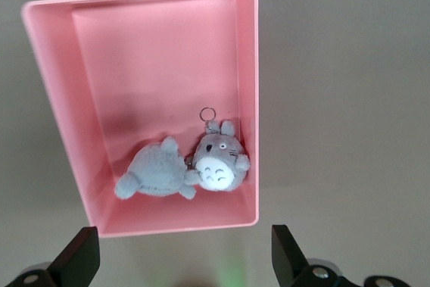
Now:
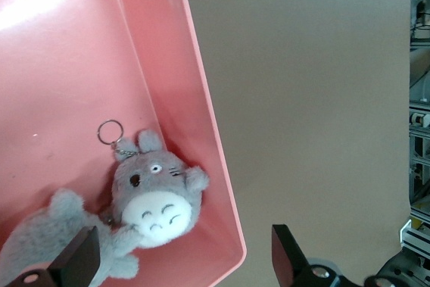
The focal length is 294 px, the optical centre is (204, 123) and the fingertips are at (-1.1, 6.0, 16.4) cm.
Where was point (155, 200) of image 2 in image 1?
[214, 163]
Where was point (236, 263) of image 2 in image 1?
[249, 223]
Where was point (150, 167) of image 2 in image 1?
[220, 144]
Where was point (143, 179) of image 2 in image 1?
[213, 149]
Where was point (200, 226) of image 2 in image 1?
[242, 193]
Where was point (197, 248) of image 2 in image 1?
[233, 204]
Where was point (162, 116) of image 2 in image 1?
[241, 117]
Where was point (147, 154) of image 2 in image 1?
[222, 136]
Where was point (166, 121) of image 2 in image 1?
[242, 120]
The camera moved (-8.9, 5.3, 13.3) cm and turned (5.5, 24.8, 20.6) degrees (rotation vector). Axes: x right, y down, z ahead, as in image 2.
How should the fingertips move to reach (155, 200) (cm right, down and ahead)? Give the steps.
Same point in image 1: (214, 163)
Lens distortion: small
Corrected for the turn = (214, 163) rotated by (-5.5, -24.8, -20.6) degrees = (103, 214)
Disparity in x = 103 - 155 = -52 px
Pixels from centre = 103 - 204 = -101 px
Depth = (focal length * move right - pixels from centre * move ahead) / disparity = (294 * (-8.9) - (-101) * 13.3) / (-52) = (-2616.6 - (-1343.3)) / (-52) = -1273.3 / (-52) = 24.5 cm
Right of the camera = (x - centre x) * depth / focal length = (155 - 204) * 24.5 / 294 = -4.1 cm
Down from the camera = (y - centre y) * depth / focal length = (200 - 123) * 24.5 / 294 = 6.4 cm
Offset = (right, down, depth) - fingertips = (-4.1, 6.4, 24.5) - (-1.1, 6.0, 16.4) = (-3.0, 0.4, 8.1) cm
Between the fingers? no
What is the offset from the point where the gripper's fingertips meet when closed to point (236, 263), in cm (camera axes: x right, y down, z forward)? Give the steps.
Same point in image 1: (249, 223)
Lens distortion: small
Corrected for the turn = (249, 223) rotated by (-5.5, -24.8, -20.6) degrees = (161, 256)
Disparity in x = 161 - 236 = -75 px
Pixels from centre = 161 - 204 = -43 px
Depth = (focal length * move right - pixels from centre * move ahead) / disparity = (294 * (-8.9) - (-43) * 13.3) / (-75) = (-2616.6 - (-571.9)) / (-75) = -2044.7 / (-75) = 27.3 cm
Right of the camera = (x - centre x) * depth / focal length = (236 - 204) * 27.3 / 294 = 3.0 cm
Down from the camera = (y - centre y) * depth / focal length = (263 - 123) * 27.3 / 294 = 13.0 cm
Offset = (right, down, depth) - fingertips = (3.0, 13.0, 27.3) - (-1.1, 6.0, 16.4) = (4.1, 7.0, 10.9) cm
Between the fingers? no
